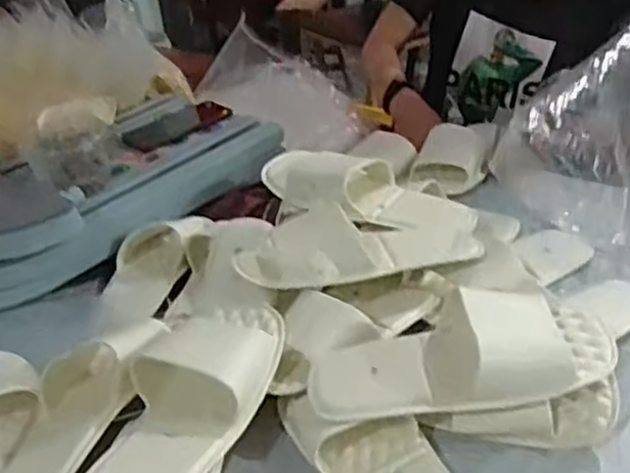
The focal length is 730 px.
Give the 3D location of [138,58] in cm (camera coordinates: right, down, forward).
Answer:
(-30.7, -30.9, 127.7)

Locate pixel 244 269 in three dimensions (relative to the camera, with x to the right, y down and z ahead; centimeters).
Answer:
(-7.5, 3.6, 78.3)

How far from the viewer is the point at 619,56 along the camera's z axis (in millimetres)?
878

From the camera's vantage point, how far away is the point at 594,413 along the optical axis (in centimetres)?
62.8

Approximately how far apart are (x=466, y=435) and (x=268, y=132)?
57.9 cm

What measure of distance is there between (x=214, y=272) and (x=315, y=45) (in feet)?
6.608

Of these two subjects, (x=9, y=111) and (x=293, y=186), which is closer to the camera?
(x=293, y=186)

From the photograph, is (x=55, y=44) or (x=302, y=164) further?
(x=55, y=44)

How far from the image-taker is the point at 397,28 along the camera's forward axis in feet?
4.223

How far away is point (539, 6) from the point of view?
3.999 ft

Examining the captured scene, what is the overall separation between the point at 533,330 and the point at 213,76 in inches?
30.57

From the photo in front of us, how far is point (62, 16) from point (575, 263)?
103.2cm

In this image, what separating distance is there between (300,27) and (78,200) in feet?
6.320

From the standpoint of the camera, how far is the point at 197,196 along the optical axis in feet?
3.343

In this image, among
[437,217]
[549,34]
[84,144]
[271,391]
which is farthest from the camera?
[549,34]

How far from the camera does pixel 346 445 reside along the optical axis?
0.645 m

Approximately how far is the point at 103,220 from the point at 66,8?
66.8 centimetres

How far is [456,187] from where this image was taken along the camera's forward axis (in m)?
1.055

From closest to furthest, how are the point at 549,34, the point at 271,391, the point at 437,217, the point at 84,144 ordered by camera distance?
the point at 271,391 < the point at 437,217 < the point at 84,144 < the point at 549,34

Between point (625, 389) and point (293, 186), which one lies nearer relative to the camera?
point (625, 389)

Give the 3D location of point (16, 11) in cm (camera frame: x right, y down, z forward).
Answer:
(-59.4, -44.7, 146.6)

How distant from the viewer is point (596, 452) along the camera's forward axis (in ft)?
2.043

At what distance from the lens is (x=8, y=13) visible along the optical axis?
1496 mm
